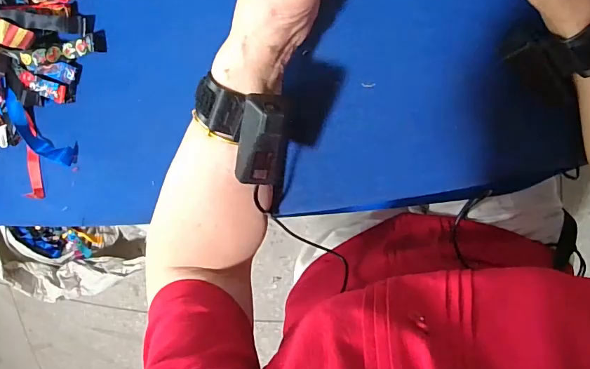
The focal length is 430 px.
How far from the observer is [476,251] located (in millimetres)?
414

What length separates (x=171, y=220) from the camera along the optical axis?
35.3cm

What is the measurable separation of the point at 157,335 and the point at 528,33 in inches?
15.57

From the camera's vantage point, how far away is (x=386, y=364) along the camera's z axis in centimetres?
25.1

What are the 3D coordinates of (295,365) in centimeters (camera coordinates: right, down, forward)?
(0.0, 12.3, 27.2)

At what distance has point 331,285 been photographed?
0.46m

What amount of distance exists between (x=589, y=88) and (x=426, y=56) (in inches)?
5.55

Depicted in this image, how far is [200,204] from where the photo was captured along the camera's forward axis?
1.112ft

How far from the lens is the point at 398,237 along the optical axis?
1.545ft

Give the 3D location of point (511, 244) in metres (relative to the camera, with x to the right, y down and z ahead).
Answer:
(0.227, 0.073, 0.417)

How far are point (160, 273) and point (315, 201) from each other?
15.5 cm

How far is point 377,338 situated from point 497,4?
10.95 inches

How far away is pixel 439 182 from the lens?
375 millimetres

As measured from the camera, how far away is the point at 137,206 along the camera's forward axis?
432 millimetres

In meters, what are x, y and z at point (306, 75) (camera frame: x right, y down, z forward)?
(0.010, -0.093, 0.361)

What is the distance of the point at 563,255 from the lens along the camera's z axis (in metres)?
0.40

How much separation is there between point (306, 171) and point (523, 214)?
243 millimetres
